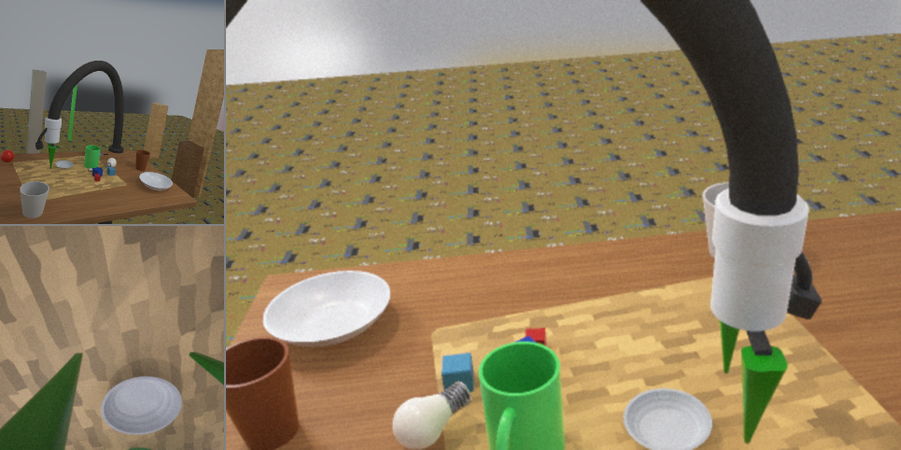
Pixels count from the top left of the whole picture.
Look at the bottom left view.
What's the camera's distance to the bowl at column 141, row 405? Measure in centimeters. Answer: 14.8
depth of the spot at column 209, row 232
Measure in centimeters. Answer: 9.5
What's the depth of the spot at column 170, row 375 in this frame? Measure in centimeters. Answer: 14.0
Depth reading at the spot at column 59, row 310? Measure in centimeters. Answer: 10.3
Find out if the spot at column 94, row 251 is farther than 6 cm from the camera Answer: Yes
